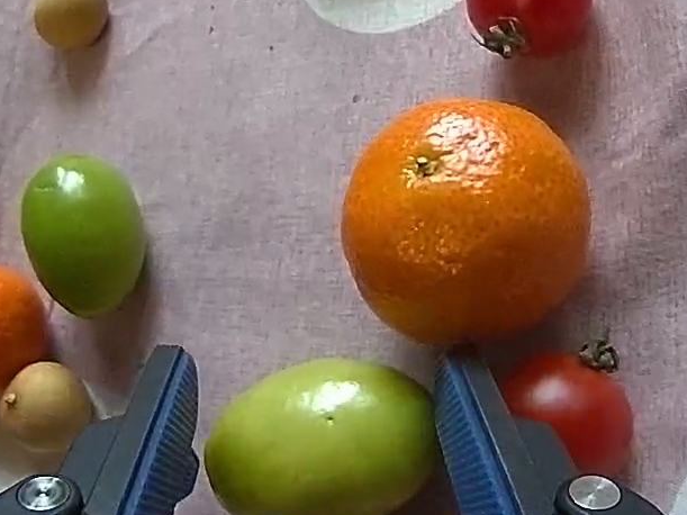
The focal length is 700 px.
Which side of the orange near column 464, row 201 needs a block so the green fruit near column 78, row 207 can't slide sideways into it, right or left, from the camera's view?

left

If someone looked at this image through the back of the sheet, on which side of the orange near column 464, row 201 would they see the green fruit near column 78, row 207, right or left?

right

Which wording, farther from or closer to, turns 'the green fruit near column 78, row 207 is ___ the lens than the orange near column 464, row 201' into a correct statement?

farther from

